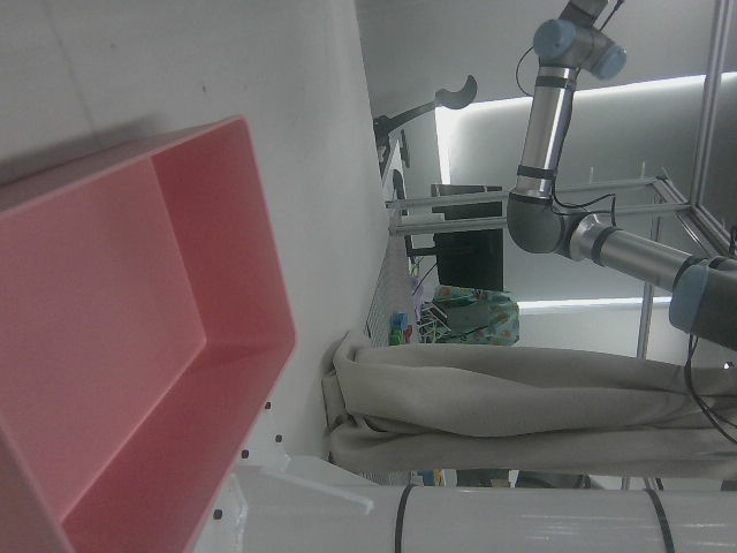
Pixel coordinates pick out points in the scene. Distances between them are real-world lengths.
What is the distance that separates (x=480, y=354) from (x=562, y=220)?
1.275 ft

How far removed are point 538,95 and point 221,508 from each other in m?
0.99

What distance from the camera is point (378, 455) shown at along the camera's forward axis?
935 mm

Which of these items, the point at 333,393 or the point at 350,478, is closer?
the point at 350,478

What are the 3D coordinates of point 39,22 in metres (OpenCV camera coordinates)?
(-0.237, -0.180, 0.376)

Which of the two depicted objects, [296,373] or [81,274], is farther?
[296,373]

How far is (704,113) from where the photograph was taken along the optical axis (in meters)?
1.38

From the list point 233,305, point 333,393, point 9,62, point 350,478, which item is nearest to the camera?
point 9,62

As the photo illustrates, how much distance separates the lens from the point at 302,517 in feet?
1.94

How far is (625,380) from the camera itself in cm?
95.7

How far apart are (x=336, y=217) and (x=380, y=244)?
47.9 cm

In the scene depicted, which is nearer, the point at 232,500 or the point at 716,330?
the point at 232,500

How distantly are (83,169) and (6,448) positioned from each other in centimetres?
16.4

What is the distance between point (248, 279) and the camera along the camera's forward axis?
534 millimetres

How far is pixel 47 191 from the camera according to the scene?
0.833ft

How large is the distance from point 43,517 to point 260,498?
0.39 m

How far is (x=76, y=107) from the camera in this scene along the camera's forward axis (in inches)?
16.13

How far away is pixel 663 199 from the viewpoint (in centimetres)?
173.1

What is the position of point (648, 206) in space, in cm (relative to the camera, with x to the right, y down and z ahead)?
(82.8, -20.1, 158.6)

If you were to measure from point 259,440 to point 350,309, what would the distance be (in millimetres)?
556

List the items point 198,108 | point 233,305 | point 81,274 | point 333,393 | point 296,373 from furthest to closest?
point 333,393, point 296,373, point 198,108, point 233,305, point 81,274

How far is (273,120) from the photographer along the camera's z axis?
0.81m

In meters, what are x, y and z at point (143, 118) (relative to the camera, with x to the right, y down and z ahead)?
(-0.211, -0.145, 0.493)
